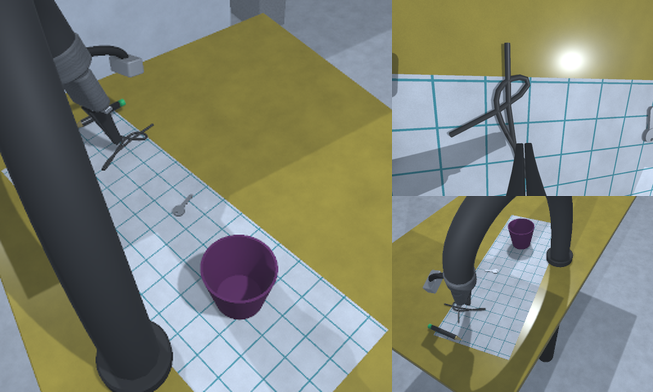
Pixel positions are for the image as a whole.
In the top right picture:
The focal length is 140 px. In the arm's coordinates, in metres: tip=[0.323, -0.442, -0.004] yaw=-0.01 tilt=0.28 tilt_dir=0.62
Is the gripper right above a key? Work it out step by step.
Key: at (649, 129)
Spot straight below the gripper: (517, 135)
Gap right in the picture ≈ 0.156 m
Gap up in the picture ≈ -0.016 m (as if seen from straight overhead; perspective puts the point's pixel above the landing spot)
Picture right, in the arm's axes = (cos(yaw), sin(yaw)) = (cos(-0.01), sin(-0.01)) = (1.000, -0.010)
Picture up, in the arm's axes = (-sin(yaw), cos(yaw)) = (0.010, 1.000)
Move = gap right × picture right + gap up × picture up = 0.156 × (1.000, -0.010) + (-0.016) × (0.010, 1.000) = (0.156, -0.018) m
Target = tip + move = (0.323, -0.442) + (0.156, -0.018) = (0.479, -0.460) m
Length of the move = √(0.156² + (-0.018)²) = 0.157 m
Lined up (within 0.02 m)? 0.157 ≥ 0.02, so no
